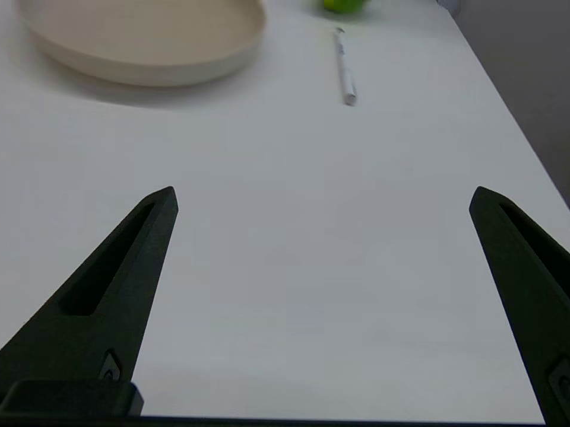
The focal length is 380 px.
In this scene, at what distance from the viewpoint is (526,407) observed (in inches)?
7.64

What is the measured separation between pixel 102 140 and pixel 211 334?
0.526 ft

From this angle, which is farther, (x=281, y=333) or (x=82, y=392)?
(x=281, y=333)

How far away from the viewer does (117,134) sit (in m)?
0.271

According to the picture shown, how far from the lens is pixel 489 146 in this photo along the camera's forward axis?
0.339 metres

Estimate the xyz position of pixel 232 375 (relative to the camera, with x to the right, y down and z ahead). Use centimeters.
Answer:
(-2.5, 7.7, 18.0)

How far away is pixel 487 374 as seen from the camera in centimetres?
20.2

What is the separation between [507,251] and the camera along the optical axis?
104 millimetres

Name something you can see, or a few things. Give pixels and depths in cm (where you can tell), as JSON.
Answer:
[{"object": "pen", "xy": [345, 67], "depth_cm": 38.2}, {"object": "lime", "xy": [345, 4]}, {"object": "plate", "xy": [143, 44], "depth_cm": 34.4}]

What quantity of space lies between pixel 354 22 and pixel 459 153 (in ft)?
0.790

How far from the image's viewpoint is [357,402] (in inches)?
7.18

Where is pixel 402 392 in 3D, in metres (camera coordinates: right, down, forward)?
(0.058, 0.089, 0.188)

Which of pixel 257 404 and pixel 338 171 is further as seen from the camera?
pixel 338 171

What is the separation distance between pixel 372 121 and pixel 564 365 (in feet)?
0.913

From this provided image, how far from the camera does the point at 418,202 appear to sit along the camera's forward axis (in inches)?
10.95

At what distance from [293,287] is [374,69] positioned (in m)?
0.276

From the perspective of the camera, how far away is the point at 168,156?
0.870 ft

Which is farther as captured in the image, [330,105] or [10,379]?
[330,105]
